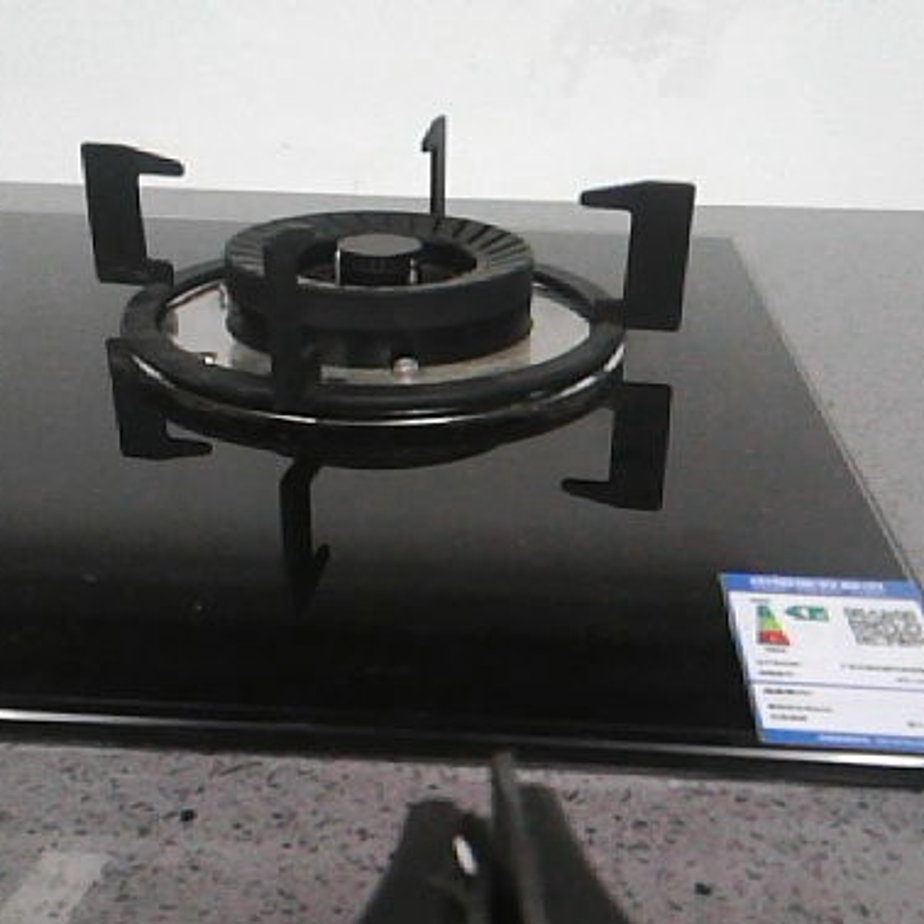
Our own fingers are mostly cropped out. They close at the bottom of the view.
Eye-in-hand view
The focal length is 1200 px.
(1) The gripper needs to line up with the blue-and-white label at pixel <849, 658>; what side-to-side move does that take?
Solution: 3 in right
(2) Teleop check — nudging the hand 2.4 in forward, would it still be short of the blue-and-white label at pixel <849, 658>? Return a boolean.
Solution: true
